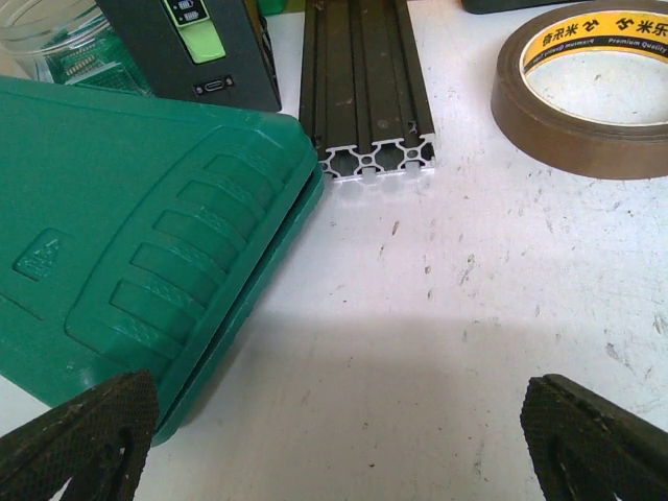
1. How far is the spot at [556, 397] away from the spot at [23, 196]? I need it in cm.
around 18.8 centimetres
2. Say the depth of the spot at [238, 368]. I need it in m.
around 0.150 metres
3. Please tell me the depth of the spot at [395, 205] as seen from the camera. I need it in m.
around 0.176 metres
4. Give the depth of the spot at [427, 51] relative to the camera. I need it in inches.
around 9.1 inches
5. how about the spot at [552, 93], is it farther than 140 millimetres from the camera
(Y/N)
Y
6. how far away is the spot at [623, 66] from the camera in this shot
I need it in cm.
around 19.5 centimetres
